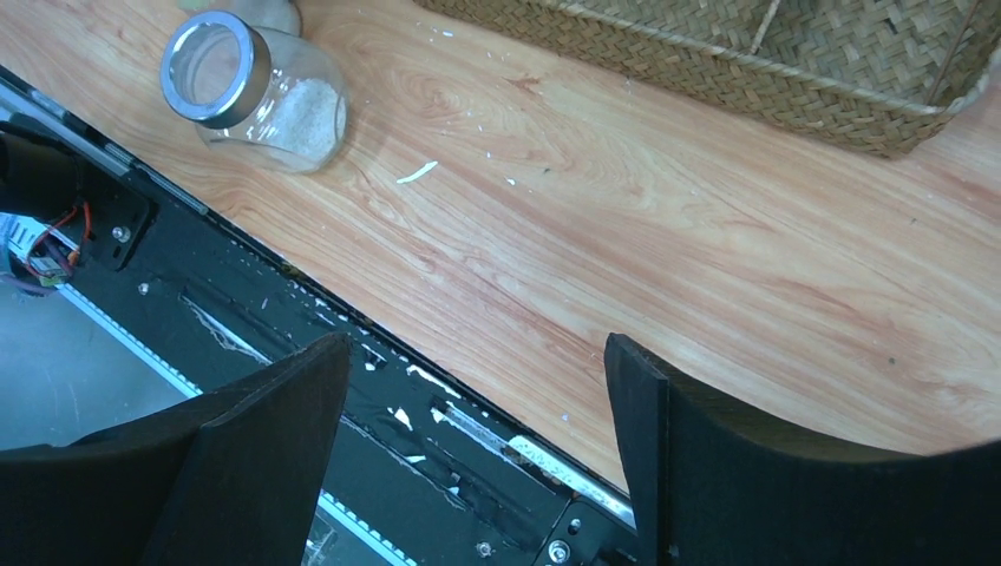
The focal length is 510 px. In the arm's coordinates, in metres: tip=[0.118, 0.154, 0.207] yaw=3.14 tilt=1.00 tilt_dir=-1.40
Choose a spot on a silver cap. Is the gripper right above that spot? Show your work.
Silver cap: pixel (214, 32)
Spot straight below the gripper: (565, 342)
Error right in the image ≈ -0.194 m
Error up in the image ≈ 0.185 m
Image right, in the arm's axes = (cos(yaw), sin(yaw)) = (cos(3.14), sin(3.14)) = (-1.000, 0.002)
Image up, in the arm's axes = (-sin(yaw), cos(yaw)) = (-0.002, -1.000)
Move = error right × image right + error up × image up = -0.194 × (-1.000, 0.002) + 0.185 × (-0.002, -1.000) = (0.194, -0.185) m
Target = tip + move = (0.118, 0.154) + (0.194, -0.185) = (0.312, -0.031) m
Distance to move = √(0.194² + (-0.185)²) = 0.268 m
Lined up (within 0.02 m)? 0.268 ≥ 0.02, so no
